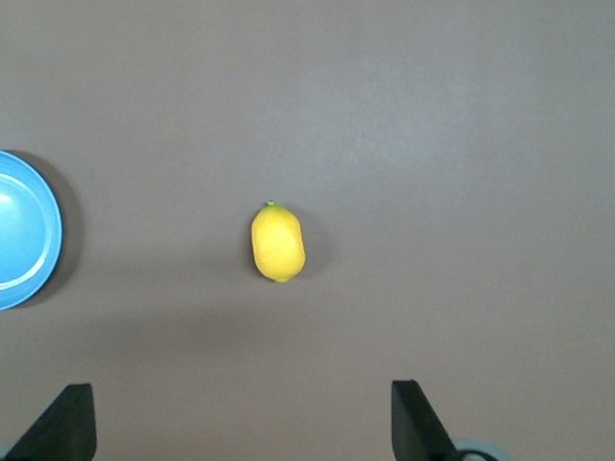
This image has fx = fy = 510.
please estimate depth for point (401, 35)
Answer in centimeters.
59.5cm

If I'm looking through this camera, how far away is point (519, 54) in centimeters?
60.0cm

What's the z-distance of point (404, 448) from the camera in centimeters?
14.0cm

How far would I have to move to get from point (404, 448) to point (401, 35) in a straight line in centimeters?
54.6cm

More than 40cm between the camera and point (306, 174)? (yes/no)
yes

Where along the depth axis is point (355, 325), counting from the camera in centimeters?
63.2cm

How far is point (306, 174) to point (299, 406) in centimeters?
28.9cm

